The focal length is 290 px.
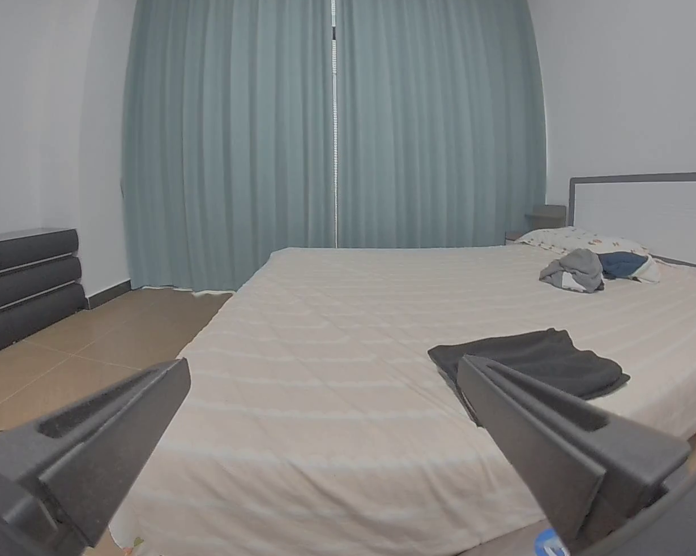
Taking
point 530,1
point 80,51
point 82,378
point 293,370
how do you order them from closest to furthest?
1. point 293,370
2. point 82,378
3. point 80,51
4. point 530,1

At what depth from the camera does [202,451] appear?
326mm

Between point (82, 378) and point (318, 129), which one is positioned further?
point (318, 129)

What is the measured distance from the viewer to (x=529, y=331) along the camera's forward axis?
2.155ft

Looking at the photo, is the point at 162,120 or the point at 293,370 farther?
the point at 162,120

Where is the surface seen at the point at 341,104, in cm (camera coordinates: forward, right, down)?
(174.9, -3.0, -115.1)

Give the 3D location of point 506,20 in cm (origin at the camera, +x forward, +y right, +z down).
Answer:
(163.7, 134.7, -197.1)

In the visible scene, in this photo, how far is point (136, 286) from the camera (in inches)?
80.02

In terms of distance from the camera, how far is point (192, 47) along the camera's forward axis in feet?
5.098

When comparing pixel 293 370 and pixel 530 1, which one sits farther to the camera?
pixel 530 1

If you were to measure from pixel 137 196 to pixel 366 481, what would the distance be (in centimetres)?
233.5

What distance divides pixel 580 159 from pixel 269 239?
7.411ft

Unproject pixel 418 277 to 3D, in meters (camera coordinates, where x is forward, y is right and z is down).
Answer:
(1.144, 0.275, 0.002)

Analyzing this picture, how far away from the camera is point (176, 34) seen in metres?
1.506

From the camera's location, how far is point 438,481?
0.340 meters

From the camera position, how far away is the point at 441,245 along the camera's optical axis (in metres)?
2.058

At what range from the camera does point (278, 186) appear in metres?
1.880

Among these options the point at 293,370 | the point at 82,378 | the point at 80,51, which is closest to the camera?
the point at 293,370

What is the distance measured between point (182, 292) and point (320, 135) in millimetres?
1585

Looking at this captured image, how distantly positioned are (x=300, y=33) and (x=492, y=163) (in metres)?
1.681

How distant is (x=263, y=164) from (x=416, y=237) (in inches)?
46.26

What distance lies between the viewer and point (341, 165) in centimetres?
186.2

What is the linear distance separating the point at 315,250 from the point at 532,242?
4.514 ft
